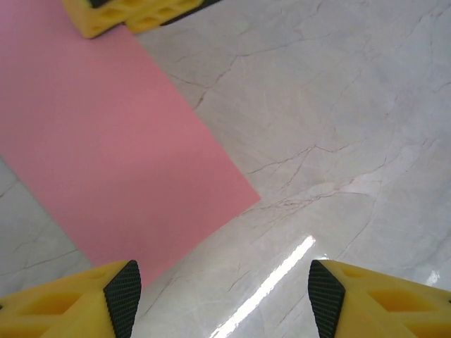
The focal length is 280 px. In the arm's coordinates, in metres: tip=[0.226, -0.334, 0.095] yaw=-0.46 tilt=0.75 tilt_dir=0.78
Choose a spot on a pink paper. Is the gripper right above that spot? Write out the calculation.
Pink paper: at (102, 139)
Spot straight below the gripper: (186, 260)
Gap right in the picture ≈ -0.052 m
Gap up in the picture ≈ 0.069 m
Picture right, in the arm's axes = (cos(yaw), sin(yaw)) = (cos(-0.46), sin(-0.46)) = (0.896, -0.444)
Picture up, in the arm's axes = (-sin(yaw), cos(yaw)) = (0.444, 0.896)
Move = gap right · picture right + gap up · picture up = -0.052 · (0.896, -0.444) + 0.069 · (0.444, 0.896) = (-0.016, 0.085) m
Target = tip + move = (0.226, -0.334) + (-0.016, 0.085) = (0.210, -0.249) m
Distance to move = √((-0.016)² + 0.085²) = 0.086 m
Lined up (within 0.02 m)? 0.086 ≥ 0.02, so no
